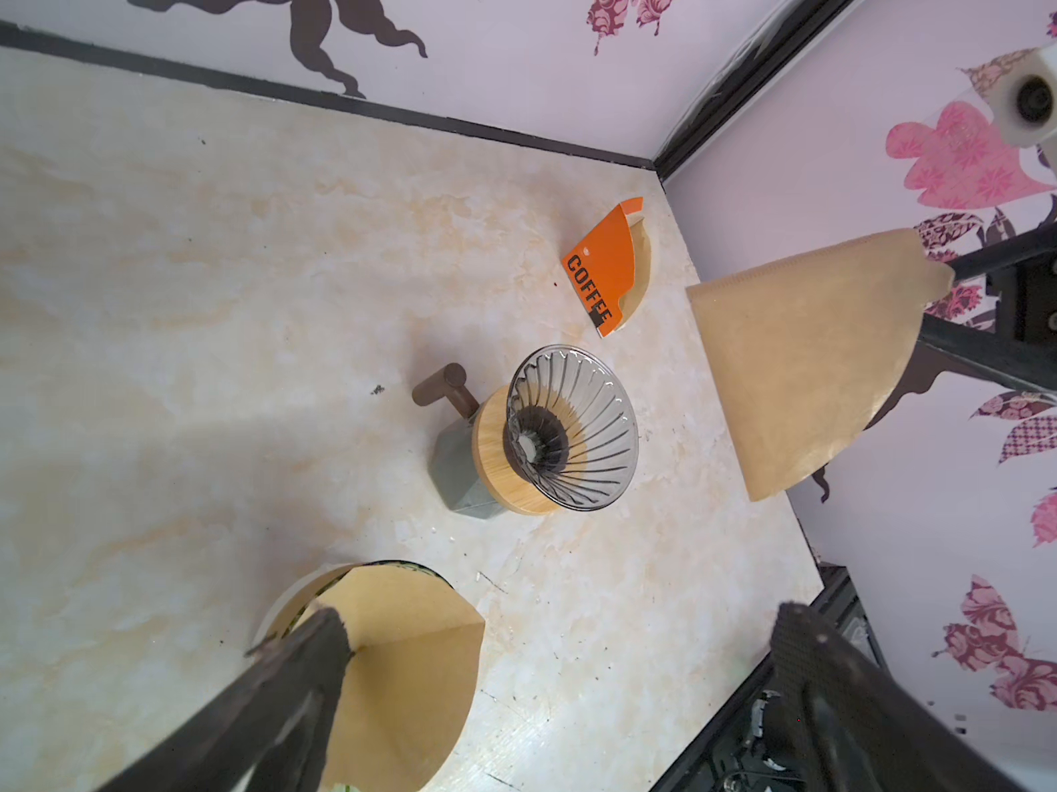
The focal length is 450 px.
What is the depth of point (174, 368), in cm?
32.7
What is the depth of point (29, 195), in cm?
31.2
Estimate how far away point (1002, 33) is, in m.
0.515
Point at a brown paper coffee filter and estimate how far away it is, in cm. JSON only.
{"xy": [811, 324], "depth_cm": 19.7}
